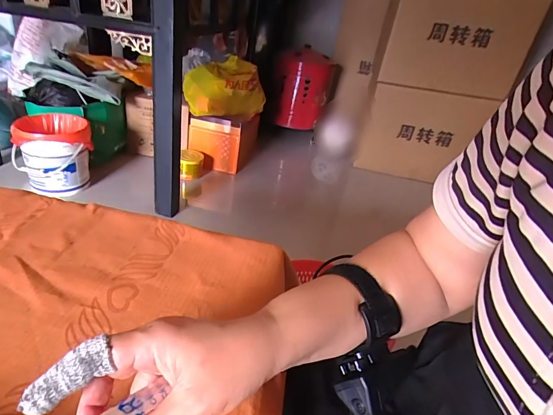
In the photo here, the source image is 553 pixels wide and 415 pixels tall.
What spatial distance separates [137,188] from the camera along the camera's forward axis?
1606 millimetres

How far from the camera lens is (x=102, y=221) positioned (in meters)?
0.415

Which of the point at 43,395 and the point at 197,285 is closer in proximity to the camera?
the point at 43,395

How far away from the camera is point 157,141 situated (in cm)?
125.8

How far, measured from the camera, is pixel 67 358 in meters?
0.195

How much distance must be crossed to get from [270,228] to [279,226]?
5.8 cm

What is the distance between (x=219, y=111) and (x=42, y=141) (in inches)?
29.66

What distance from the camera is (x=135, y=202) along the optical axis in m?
1.577

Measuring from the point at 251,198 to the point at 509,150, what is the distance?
1.759m

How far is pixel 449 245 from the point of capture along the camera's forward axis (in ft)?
0.968

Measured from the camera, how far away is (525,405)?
160mm

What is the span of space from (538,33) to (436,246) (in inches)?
79.61

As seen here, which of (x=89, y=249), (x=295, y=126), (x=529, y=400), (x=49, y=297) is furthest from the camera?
(x=295, y=126)

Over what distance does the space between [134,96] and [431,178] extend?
1.588 m

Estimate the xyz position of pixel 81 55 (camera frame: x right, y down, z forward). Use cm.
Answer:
(-85.8, -67.0, 147.7)

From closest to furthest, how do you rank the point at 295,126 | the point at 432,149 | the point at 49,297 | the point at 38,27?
the point at 49,297
the point at 38,27
the point at 432,149
the point at 295,126

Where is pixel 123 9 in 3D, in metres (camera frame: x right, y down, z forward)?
(-0.438, -0.566, 0.969)

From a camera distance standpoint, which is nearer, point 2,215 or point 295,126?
point 2,215

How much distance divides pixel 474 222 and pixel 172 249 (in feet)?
0.966

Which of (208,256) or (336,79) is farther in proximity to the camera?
(336,79)

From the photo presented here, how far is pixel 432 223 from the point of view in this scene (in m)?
0.311

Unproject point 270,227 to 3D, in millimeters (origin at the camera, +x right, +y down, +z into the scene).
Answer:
(-43, 120, 2094)

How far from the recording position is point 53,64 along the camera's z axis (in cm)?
143.9
